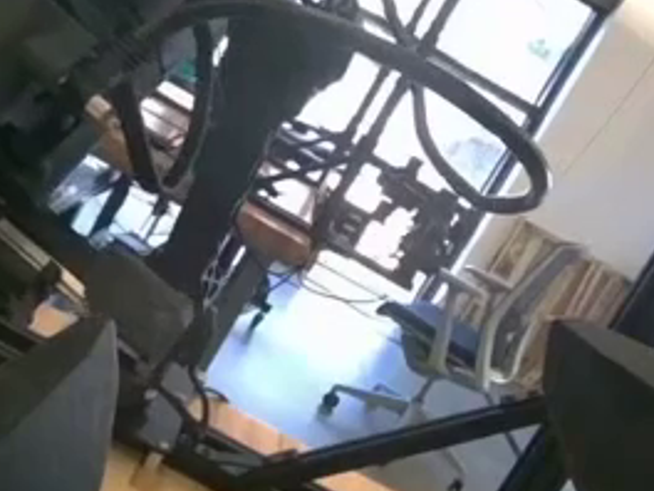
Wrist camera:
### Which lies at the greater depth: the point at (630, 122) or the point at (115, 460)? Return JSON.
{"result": "point at (630, 122)"}

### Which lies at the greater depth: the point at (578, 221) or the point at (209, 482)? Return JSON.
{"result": "point at (578, 221)"}

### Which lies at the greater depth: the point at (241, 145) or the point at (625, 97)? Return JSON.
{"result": "point at (625, 97)"}

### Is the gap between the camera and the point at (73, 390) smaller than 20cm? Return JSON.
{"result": true}

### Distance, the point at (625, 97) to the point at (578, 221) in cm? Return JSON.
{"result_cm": 63.3}

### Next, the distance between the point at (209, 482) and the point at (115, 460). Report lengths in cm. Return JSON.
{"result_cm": 9.0}

